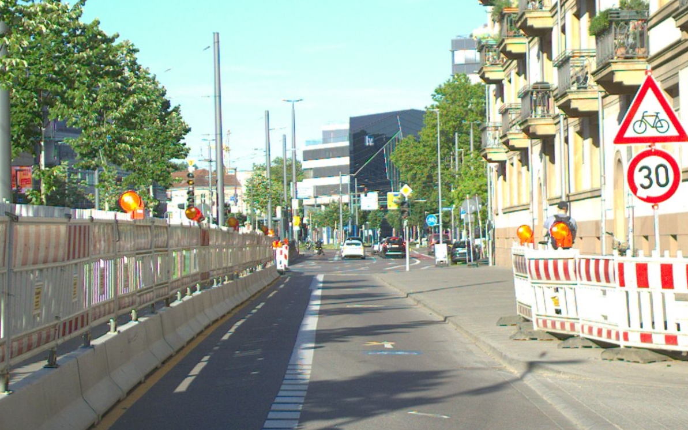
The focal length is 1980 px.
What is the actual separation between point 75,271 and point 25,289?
1828 mm

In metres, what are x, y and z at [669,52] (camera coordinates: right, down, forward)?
(6.57, -3.26, 39.92)

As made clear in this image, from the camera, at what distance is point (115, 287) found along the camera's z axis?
16821mm

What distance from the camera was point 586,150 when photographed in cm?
5496

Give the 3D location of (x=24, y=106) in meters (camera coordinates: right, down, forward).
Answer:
(-4.84, -1.63, 30.00)

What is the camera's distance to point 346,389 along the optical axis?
1872cm

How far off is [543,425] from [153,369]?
4.98 metres

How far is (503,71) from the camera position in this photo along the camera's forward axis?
7739 cm

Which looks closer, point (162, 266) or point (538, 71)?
point (162, 266)

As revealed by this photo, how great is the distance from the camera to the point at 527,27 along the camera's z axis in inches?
2652

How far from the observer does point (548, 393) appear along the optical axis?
18.6 m

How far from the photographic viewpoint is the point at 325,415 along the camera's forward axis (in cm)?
1615

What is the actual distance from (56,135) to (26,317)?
76.1ft

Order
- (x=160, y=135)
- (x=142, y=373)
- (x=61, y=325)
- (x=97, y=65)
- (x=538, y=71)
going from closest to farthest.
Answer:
(x=61, y=325) → (x=142, y=373) → (x=97, y=65) → (x=160, y=135) → (x=538, y=71)

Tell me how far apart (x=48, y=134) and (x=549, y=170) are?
110 ft

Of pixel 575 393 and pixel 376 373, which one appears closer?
pixel 575 393

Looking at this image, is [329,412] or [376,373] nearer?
[329,412]

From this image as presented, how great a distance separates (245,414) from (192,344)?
25.8 ft

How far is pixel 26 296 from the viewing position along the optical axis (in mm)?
11800

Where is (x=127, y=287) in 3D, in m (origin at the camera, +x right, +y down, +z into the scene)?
(-1.95, 0.66, 17.88)

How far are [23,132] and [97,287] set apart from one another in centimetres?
1477

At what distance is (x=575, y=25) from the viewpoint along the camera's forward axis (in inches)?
2268

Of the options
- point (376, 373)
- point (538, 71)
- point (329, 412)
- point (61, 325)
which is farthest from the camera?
point (538, 71)
